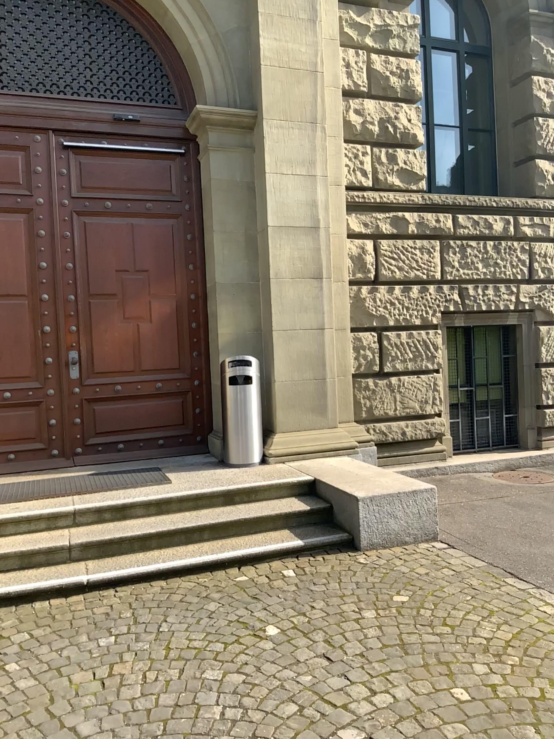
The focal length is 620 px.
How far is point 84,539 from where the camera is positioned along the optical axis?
4.42m

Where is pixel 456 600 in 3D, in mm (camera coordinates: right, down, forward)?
(1045, 1387, 3580)

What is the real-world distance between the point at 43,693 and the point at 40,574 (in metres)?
1.28

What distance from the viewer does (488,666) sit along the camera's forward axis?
2848mm

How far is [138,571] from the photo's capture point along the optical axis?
4.07 m

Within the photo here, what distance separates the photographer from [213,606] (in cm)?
363

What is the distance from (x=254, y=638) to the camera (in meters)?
3.23

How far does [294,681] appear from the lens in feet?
9.26

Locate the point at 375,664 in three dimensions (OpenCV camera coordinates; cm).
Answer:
(47, 144, 293)

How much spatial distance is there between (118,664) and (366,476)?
99.1 inches

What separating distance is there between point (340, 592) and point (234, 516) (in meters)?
1.27

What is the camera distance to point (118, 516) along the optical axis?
473cm

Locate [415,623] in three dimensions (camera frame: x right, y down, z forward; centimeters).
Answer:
(75, 141, 331)

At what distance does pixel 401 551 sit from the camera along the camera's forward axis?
14.7ft

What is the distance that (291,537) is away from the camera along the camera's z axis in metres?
4.59
